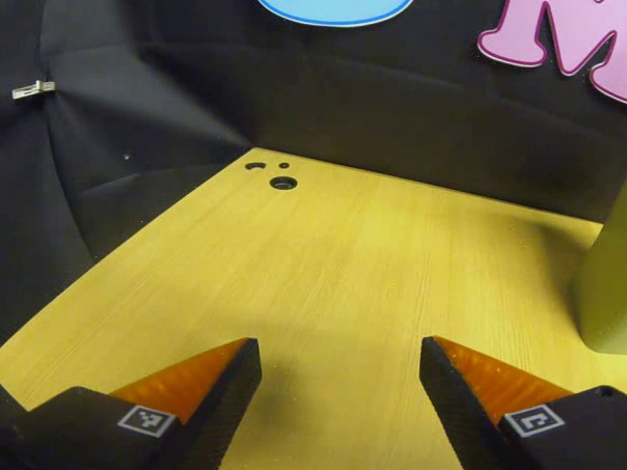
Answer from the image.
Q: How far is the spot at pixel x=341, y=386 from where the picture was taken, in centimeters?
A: 30.3 cm.
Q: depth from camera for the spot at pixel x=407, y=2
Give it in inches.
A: 14.8 in.
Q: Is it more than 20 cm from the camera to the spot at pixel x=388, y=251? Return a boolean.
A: True
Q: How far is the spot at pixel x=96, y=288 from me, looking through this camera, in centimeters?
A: 36.6 cm.
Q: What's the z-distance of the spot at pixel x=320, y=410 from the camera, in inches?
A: 11.0 in.
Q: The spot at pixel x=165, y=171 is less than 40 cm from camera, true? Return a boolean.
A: False
